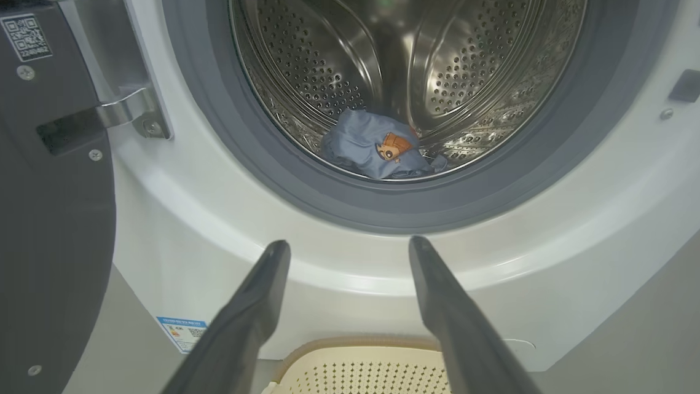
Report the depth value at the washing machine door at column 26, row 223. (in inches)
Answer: 6 inches.
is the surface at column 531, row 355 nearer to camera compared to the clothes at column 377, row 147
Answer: No.
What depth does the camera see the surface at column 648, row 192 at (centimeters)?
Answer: 23 centimeters.
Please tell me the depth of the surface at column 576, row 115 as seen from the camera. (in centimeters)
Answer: 22 centimeters.
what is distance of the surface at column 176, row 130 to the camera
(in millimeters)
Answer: 226 millimeters.
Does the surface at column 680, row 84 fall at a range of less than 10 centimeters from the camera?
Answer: No.
